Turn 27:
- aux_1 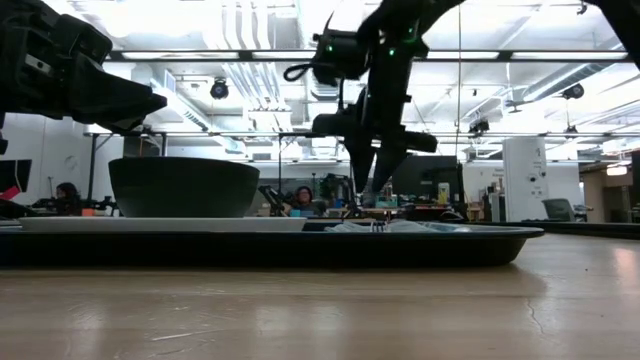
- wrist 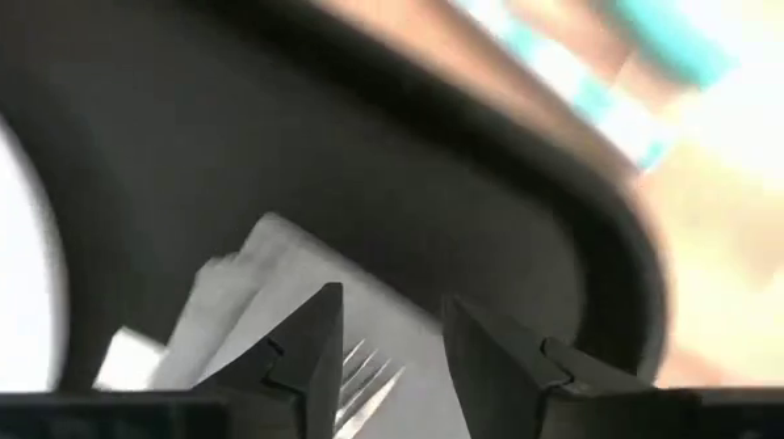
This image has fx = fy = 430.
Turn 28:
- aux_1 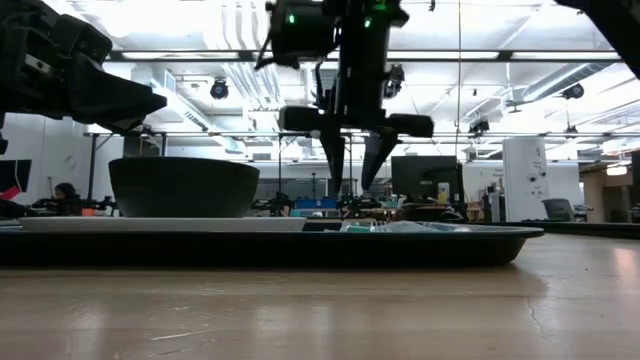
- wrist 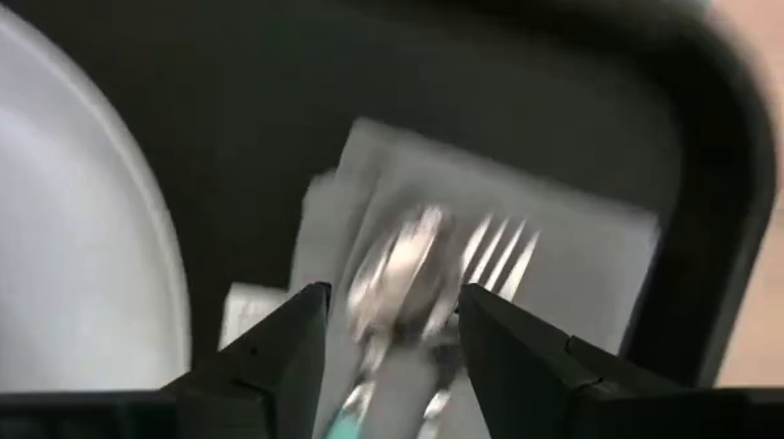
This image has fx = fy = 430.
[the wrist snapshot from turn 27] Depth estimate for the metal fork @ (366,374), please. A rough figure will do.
That's 17 cm.
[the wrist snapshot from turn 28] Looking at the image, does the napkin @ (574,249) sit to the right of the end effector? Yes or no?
yes
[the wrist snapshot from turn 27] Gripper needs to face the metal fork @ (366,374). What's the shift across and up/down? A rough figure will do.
Just 1 cm to the left and 6 cm down.
